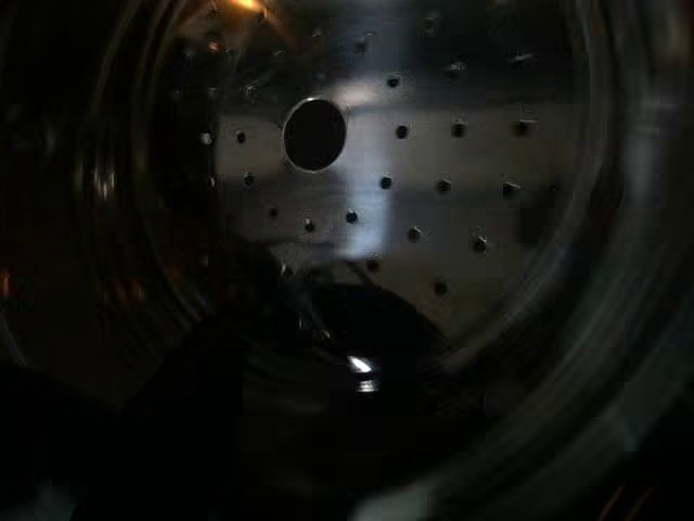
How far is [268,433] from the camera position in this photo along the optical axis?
0.349ft

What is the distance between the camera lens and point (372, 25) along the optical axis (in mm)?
215

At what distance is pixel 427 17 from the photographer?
0.205 m

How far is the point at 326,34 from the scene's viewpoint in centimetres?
21.2

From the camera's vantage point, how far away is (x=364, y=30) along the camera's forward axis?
0.214 meters

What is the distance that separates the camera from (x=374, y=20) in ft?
0.702

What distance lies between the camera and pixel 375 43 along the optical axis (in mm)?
218
